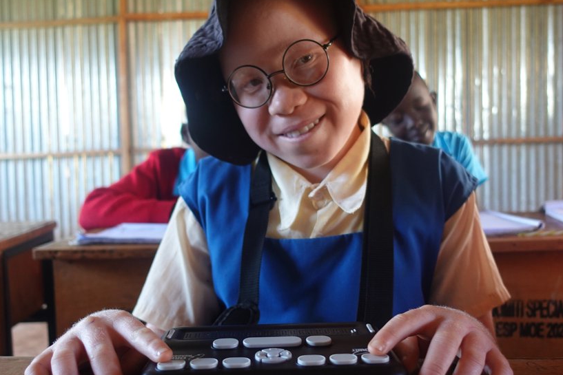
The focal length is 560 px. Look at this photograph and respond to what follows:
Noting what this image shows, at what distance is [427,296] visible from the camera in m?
1.12

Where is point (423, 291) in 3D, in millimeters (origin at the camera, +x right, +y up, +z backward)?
(281, -206, -1115)

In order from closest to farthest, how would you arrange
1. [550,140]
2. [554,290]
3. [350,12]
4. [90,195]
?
[350,12] → [554,290] → [90,195] → [550,140]

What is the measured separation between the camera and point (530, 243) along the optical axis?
201 cm

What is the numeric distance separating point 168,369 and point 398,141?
0.78 m

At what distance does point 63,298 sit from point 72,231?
15.3 feet

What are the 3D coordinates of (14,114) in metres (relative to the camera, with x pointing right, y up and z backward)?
(-3.18, 0.87, -6.72)

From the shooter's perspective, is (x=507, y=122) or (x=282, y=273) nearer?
(x=282, y=273)

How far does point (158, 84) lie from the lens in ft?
21.1

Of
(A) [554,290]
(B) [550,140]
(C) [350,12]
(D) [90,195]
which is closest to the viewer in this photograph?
(C) [350,12]

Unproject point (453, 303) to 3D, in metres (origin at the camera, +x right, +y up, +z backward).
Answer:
(0.33, -0.22, -1.09)

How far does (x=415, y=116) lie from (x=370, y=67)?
2.18 metres

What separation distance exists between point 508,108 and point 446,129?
71 centimetres

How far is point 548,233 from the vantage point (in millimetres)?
2083

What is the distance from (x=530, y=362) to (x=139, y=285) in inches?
69.2

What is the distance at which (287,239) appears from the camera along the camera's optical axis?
1.08 m

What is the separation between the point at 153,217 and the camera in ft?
9.42

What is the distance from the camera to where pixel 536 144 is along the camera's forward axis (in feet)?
20.6

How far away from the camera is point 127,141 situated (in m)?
6.40

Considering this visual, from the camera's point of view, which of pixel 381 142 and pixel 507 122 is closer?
pixel 381 142

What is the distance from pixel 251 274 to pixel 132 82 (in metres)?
5.87

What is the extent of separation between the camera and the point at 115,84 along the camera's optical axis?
6.50 meters

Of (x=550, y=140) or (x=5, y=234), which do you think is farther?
(x=550, y=140)
